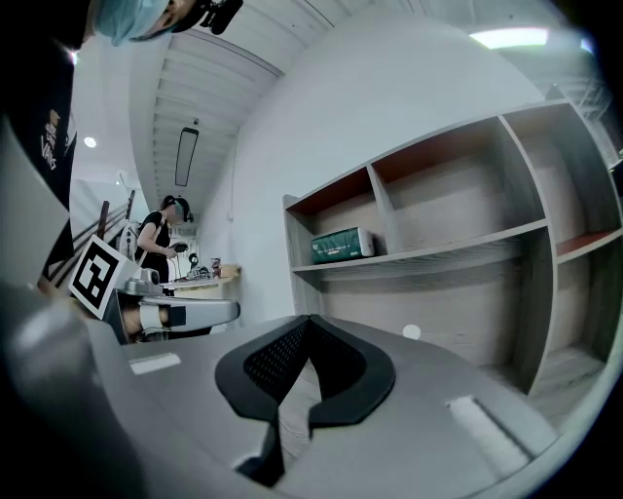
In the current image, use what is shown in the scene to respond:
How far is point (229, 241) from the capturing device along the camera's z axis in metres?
1.312

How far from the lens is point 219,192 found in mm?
1767

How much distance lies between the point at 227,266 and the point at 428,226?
1.158 m

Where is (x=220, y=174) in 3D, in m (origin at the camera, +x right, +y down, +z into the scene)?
(-1.376, -1.048, 1.866)

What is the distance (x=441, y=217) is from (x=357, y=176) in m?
0.235

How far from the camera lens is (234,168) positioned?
1.395 m

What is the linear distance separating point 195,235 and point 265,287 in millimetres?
4467

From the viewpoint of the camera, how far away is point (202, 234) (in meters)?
2.642

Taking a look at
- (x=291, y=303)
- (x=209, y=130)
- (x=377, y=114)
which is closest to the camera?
(x=377, y=114)

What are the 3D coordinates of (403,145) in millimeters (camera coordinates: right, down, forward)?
(184, -202, 237)

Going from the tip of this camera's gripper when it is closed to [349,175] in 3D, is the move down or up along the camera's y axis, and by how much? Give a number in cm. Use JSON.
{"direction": "up", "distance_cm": 22.3}

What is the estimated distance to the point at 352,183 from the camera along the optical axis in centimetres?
37.4

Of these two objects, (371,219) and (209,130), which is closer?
(371,219)

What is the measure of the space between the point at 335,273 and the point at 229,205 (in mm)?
1389

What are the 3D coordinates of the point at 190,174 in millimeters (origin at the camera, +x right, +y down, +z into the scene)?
(-2129, -1221, 1978)

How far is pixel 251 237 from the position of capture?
3.161 ft

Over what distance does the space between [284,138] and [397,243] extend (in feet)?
2.762

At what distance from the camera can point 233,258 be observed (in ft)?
4.019

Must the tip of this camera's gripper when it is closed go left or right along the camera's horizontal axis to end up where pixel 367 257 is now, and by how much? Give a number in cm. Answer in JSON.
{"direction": "right", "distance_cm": 14.6}

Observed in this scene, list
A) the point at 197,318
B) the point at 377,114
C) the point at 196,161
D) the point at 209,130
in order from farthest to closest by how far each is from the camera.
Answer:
the point at 196,161 → the point at 209,130 → the point at 377,114 → the point at 197,318

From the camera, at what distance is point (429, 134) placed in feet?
0.651

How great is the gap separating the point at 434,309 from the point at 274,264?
2.260ft

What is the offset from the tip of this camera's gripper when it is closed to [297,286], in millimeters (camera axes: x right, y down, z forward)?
(-43, 79, 358)

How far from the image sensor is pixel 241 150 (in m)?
1.284

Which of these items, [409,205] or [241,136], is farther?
[241,136]

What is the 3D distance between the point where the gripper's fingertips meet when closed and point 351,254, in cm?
26.9

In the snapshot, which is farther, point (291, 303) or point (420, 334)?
point (291, 303)
